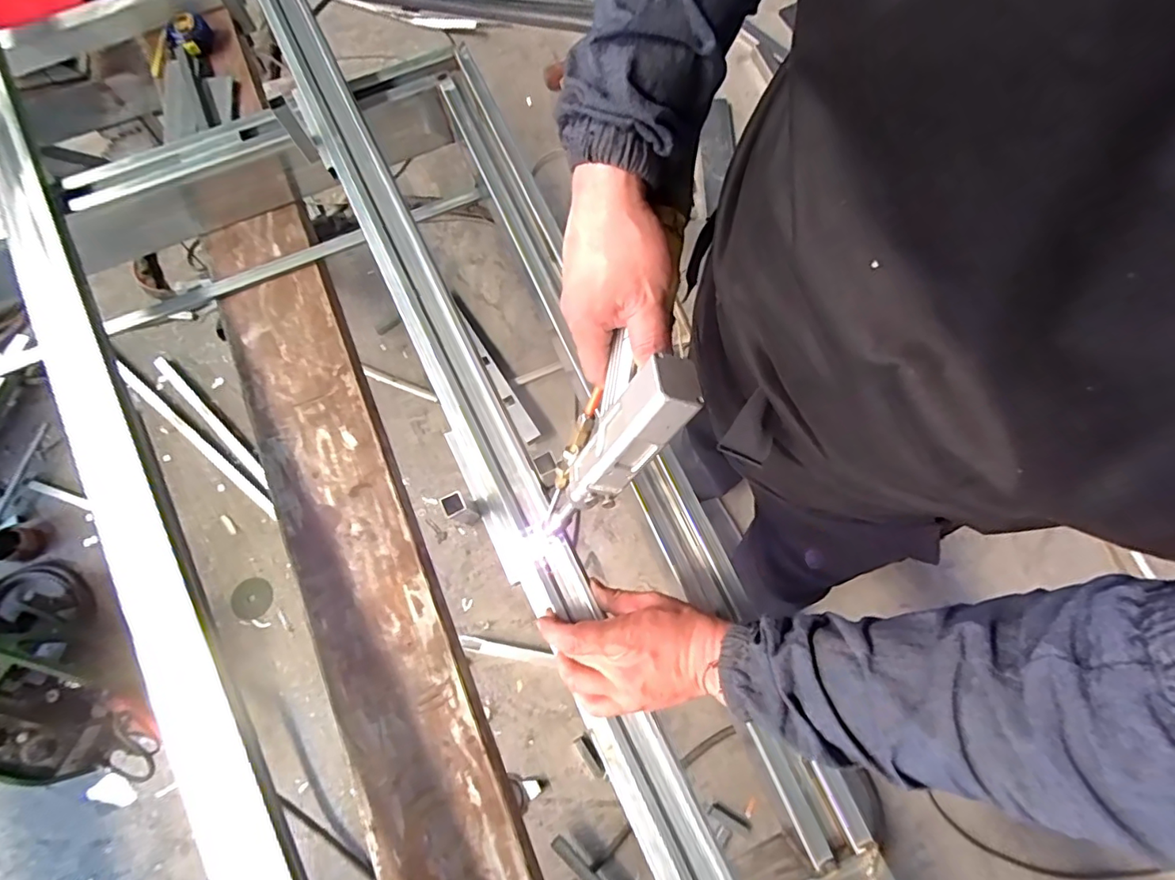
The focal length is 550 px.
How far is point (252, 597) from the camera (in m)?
1.313
